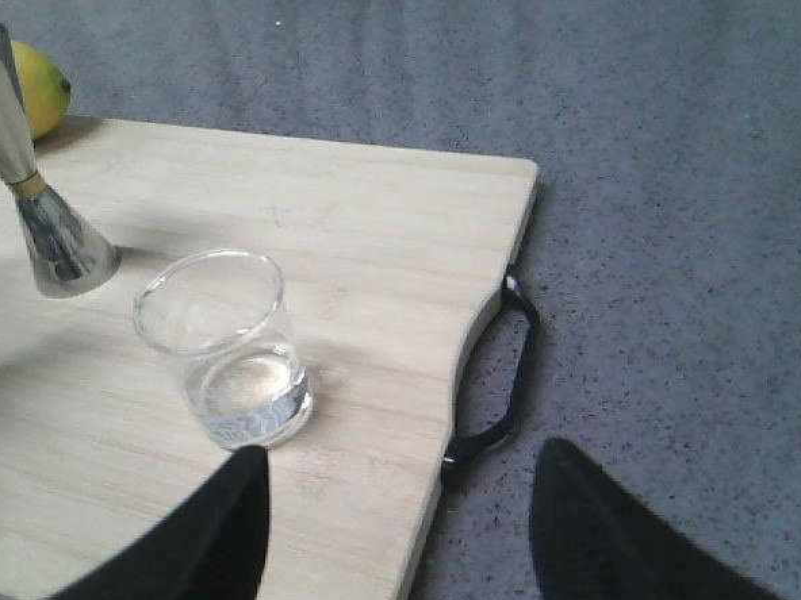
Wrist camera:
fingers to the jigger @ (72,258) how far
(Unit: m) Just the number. 0.26
